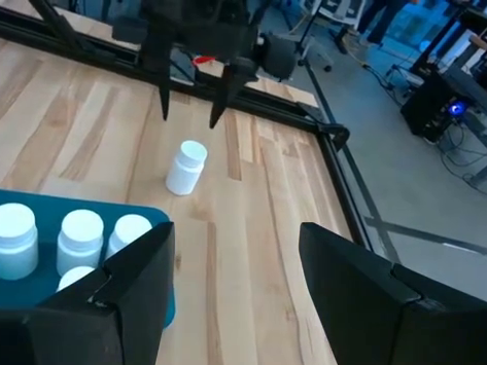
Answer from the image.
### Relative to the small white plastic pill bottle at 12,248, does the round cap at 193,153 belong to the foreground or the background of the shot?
the background

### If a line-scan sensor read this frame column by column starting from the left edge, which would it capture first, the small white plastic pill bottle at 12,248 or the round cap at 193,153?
the small white plastic pill bottle

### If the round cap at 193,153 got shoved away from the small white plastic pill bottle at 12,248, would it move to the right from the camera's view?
yes

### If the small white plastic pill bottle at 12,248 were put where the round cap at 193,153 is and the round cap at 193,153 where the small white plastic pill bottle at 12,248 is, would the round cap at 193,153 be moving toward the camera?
yes

